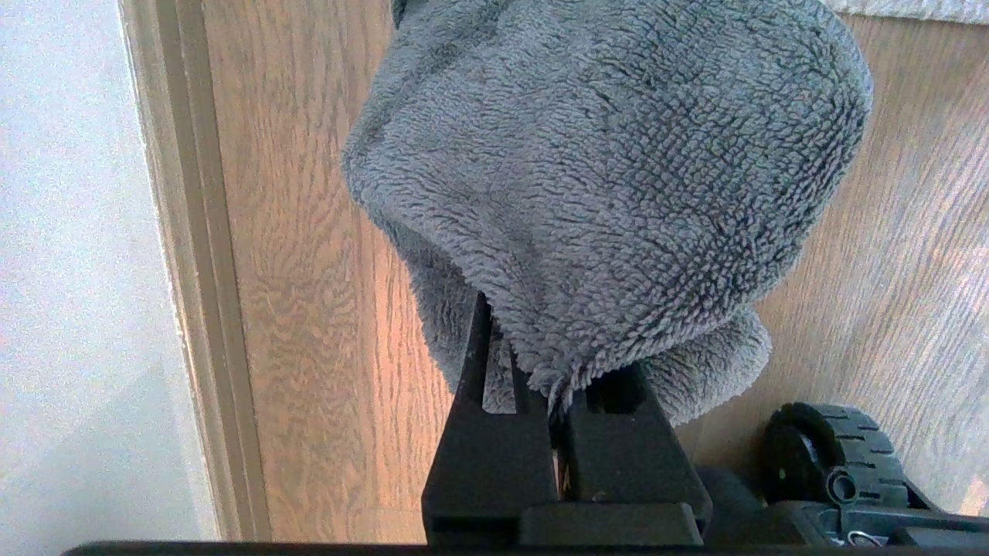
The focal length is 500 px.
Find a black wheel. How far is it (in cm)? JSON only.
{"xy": [825, 446], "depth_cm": 45.5}
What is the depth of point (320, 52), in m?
0.416
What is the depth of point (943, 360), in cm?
53.2
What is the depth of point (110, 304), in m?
0.387
